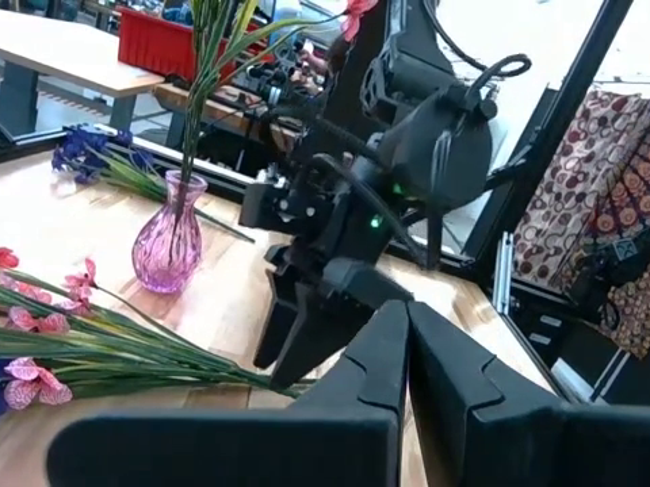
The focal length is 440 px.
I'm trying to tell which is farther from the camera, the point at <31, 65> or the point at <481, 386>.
When the point at <31, 65> and the point at <481, 386> are compared by camera distance, the farther is the point at <31, 65>.

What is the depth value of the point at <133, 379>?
The distance from the camera to the point at <133, 379> comes out to 324mm.

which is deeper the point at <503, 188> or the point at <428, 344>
Between the point at <503, 188> and the point at <428, 344>, the one lying at greater depth is the point at <503, 188>.

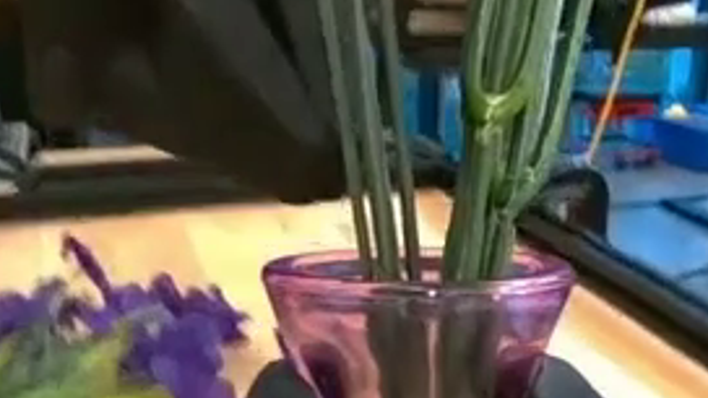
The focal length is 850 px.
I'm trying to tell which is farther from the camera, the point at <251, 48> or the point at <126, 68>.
When the point at <251, 48> and the point at <126, 68> are compared by camera distance, the farther is the point at <126, 68>.

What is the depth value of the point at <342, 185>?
The distance from the camera to the point at <342, 185> comes out to 123mm.

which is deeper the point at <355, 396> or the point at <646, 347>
Between the point at <355, 396> and the point at <646, 347>, the one lying at greater depth is the point at <646, 347>.

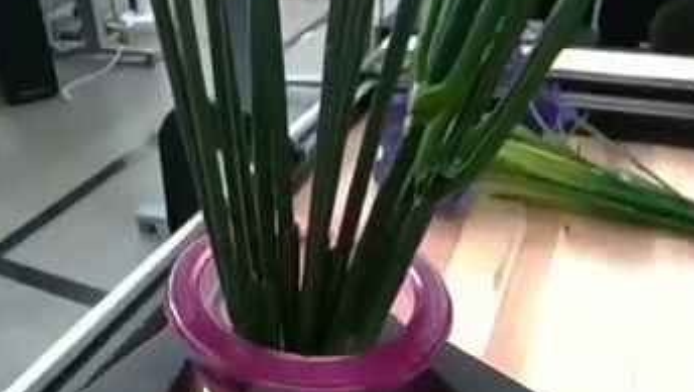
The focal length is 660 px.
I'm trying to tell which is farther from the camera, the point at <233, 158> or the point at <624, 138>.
When the point at <233, 158> and the point at <624, 138> are compared by camera distance, the farther is the point at <624, 138>.

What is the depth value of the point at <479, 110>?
The distance from the camera to the point at <479, 110> comes out to 83mm.

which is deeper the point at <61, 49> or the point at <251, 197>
Between the point at <61, 49> and the point at <251, 197>, the one lying at greater depth is the point at <61, 49>.

